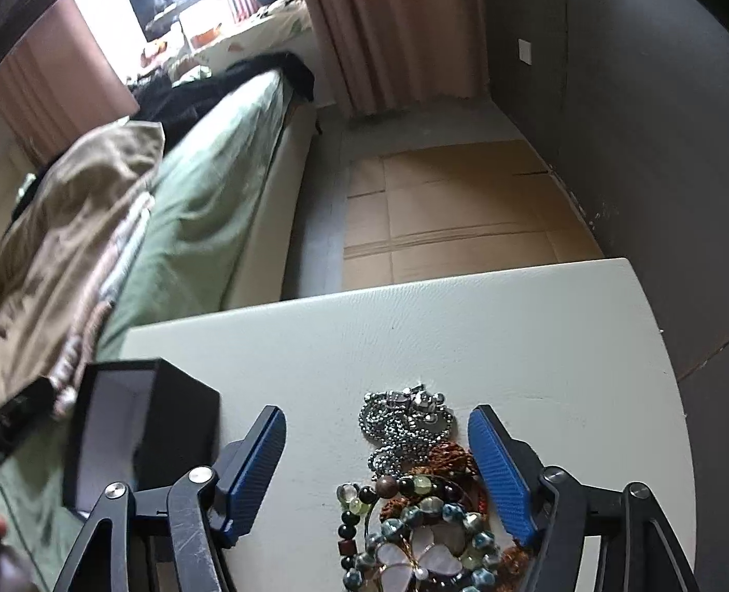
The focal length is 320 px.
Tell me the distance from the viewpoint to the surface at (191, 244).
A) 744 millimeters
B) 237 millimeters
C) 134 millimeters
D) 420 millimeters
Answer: D
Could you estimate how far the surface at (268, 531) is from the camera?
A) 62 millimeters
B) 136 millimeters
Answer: B
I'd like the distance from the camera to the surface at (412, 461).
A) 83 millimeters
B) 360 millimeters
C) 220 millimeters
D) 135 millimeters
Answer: D
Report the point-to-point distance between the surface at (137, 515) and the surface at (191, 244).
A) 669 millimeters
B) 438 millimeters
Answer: B
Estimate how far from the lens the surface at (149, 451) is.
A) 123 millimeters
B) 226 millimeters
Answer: A
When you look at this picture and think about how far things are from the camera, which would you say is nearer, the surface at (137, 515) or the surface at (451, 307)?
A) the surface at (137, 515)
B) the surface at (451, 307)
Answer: A
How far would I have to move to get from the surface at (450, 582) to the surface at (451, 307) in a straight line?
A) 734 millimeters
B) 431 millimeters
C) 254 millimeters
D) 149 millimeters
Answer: D
